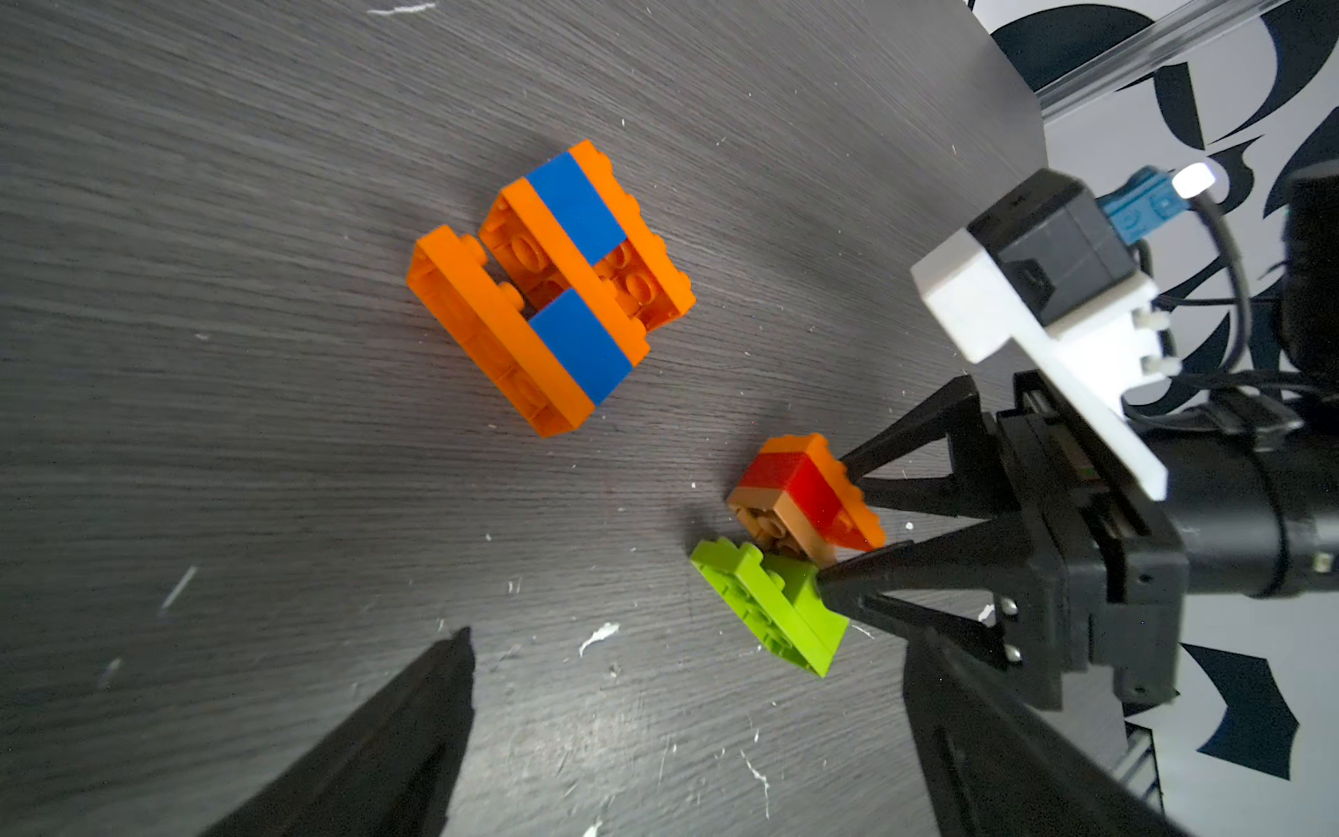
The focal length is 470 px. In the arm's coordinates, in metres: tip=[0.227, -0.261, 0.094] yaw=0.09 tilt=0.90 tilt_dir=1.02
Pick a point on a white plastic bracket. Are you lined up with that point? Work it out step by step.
White plastic bracket: at (1013, 325)
Where the gripper would land, going straight down: (535, 607)
Offset right in the image ≈ 0.088 m
Offset up in the image ≈ 0.077 m
Image right, in the arm's axes = (cos(yaw), sin(yaw)) = (cos(0.09), sin(0.09)) = (0.996, 0.090)
Image up, in the arm's axes = (-sin(yaw), cos(yaw)) = (-0.090, 0.996)
Move = offset right · image right + offset up · image up = 0.088 · (0.996, 0.090) + 0.077 · (-0.090, 0.996) = (0.081, 0.085) m
Goal = tip + move = (0.227, -0.261) + (0.081, 0.085) = (0.308, -0.176) m
Length of the move = √(0.081² + 0.085²) = 0.117 m
Lined up (within 0.02 m)? 0.117 ≥ 0.02, so no
